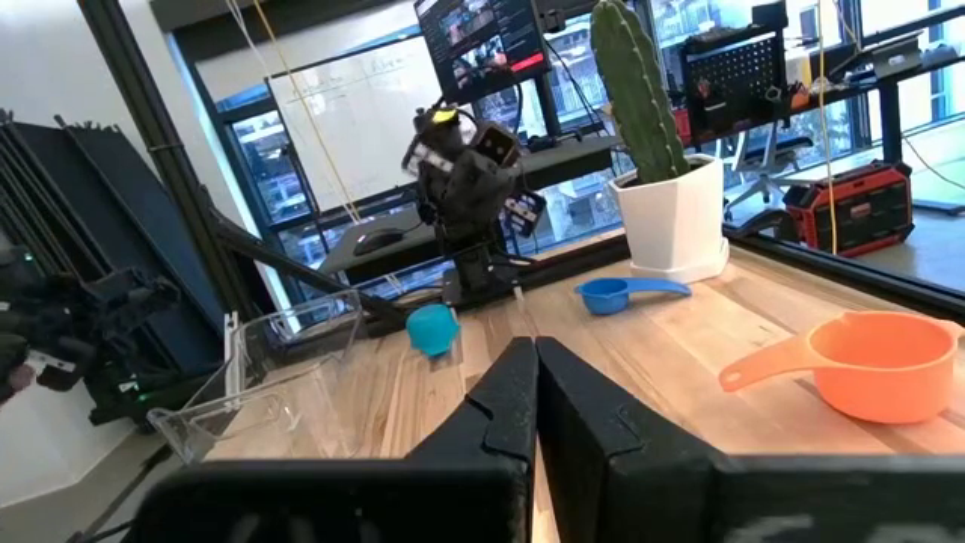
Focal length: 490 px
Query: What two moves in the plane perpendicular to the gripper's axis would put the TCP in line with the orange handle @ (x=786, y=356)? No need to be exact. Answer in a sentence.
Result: The alignment correction needed for the orange handle @ (x=786, y=356) in the gripper frame is 20 centimeters to the right and 12 centimeters down.
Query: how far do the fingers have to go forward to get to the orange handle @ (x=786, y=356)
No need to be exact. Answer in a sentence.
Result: The remaining forward travel before the fingers are even with the orange handle @ (x=786, y=356) is 21 centimeters.
